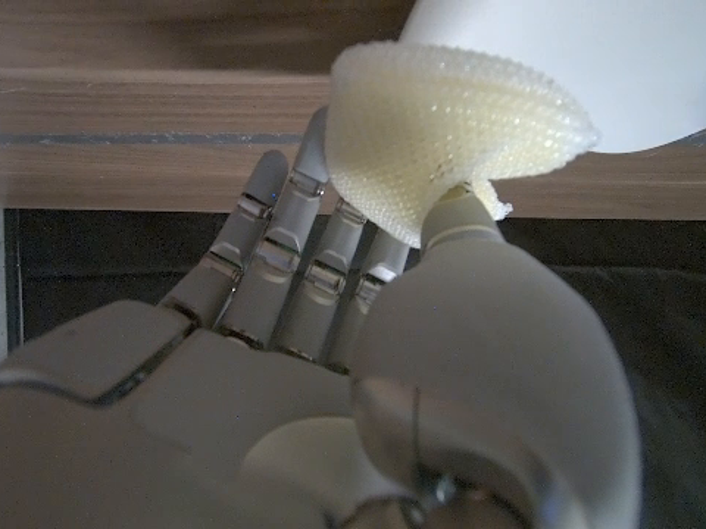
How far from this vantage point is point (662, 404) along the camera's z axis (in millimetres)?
538

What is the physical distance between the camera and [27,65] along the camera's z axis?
173mm

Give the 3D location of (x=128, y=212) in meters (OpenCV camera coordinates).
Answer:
(-0.390, -0.084, 0.529)

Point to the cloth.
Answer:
(450,132)

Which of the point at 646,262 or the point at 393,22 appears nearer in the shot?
the point at 393,22

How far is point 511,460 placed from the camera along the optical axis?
0.145 ft

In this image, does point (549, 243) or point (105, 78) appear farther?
point (549, 243)

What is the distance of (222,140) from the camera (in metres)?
0.271

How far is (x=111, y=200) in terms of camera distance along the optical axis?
444 millimetres

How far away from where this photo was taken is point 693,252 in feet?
1.848

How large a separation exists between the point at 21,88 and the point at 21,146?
0.118 m

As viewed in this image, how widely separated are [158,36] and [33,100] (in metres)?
0.131

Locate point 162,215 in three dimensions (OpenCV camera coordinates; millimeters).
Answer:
(-329, -78, 532)

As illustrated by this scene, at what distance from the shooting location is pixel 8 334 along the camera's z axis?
0.516m

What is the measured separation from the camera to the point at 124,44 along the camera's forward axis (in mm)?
164

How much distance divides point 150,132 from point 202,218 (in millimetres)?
295

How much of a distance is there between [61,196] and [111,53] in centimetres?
37.8
